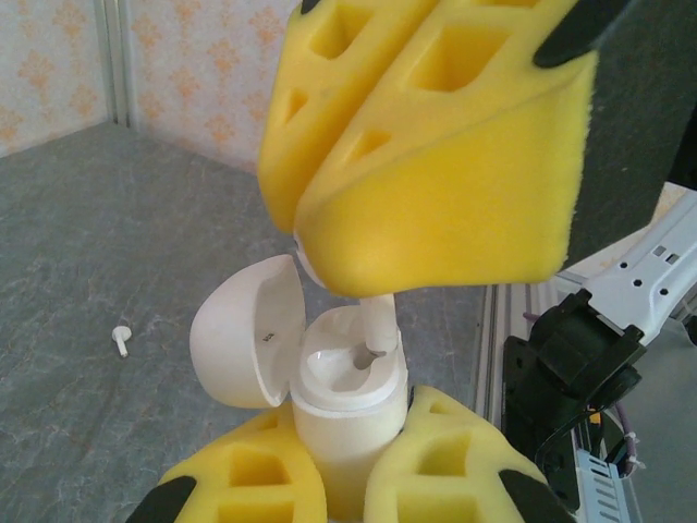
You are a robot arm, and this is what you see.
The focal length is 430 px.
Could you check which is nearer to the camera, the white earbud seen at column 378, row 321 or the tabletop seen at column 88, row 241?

white earbud

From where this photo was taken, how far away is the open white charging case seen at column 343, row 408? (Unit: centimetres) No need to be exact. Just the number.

7

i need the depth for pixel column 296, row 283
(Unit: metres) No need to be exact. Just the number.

0.10

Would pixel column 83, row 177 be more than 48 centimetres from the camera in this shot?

Yes

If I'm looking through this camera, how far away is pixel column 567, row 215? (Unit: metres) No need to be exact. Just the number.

0.06

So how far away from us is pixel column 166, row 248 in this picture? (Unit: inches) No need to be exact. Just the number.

21

